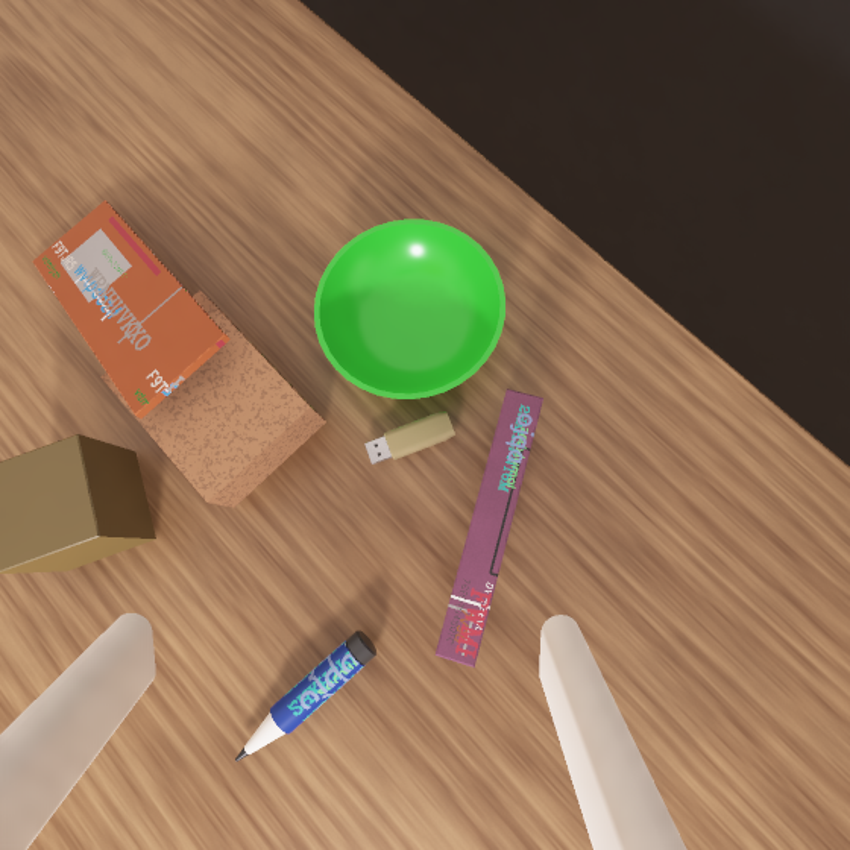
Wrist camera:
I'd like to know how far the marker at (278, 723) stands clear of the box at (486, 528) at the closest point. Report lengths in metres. 0.03
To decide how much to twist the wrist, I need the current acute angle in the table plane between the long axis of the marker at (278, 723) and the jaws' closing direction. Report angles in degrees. 41
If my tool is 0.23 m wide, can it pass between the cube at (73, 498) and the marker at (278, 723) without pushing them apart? no
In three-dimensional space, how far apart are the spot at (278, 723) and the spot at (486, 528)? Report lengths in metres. 0.14
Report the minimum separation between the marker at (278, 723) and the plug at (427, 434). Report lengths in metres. 0.09
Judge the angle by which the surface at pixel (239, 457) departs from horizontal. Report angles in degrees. 1
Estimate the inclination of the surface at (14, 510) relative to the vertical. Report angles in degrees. 90
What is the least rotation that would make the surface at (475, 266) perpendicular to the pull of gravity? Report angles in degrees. 59
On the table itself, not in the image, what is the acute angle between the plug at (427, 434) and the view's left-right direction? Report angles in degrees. 20
